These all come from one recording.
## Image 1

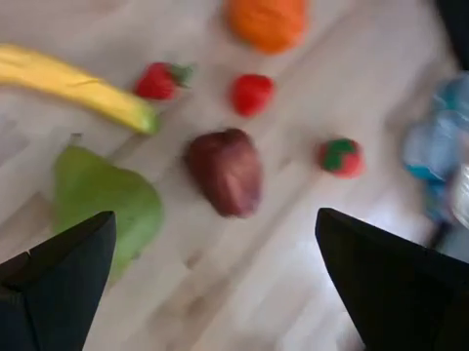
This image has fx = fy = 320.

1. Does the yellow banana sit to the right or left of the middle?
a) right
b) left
b
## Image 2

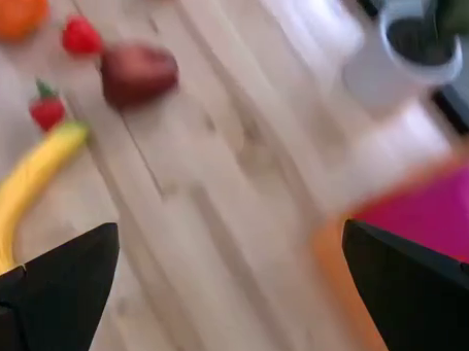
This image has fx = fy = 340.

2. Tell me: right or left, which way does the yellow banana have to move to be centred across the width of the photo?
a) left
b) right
b
